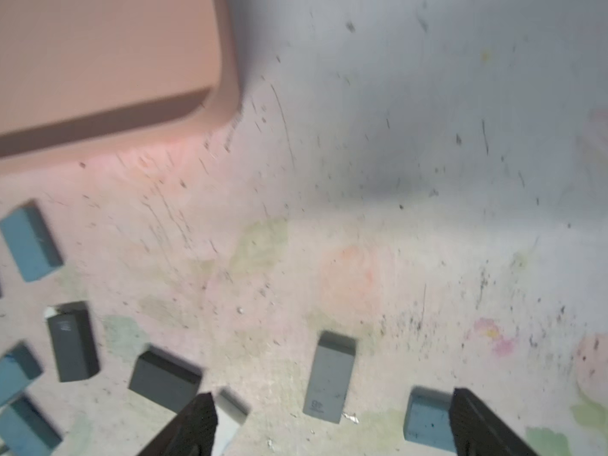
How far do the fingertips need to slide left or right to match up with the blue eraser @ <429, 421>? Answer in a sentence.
With respect to the gripper tips, the lateral displacement of the blue eraser @ <429, 421> is 6.4 centimeters right.
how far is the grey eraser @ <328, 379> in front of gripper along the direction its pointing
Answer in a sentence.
The along-axis distance from the fingertips to the grey eraser @ <328, 379> works out to 6.5 centimeters.
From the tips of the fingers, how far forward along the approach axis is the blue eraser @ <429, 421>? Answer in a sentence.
Along the gripper's pointing direction, the blue eraser @ <429, 421> lies ahead of the fingertips by 5.2 centimeters.
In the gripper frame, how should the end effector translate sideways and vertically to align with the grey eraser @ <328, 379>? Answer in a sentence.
To center the grey eraser @ <328, 379> on the tool axis, the gripper moves 0.1 centimeters right and 7.0 centimeters down.
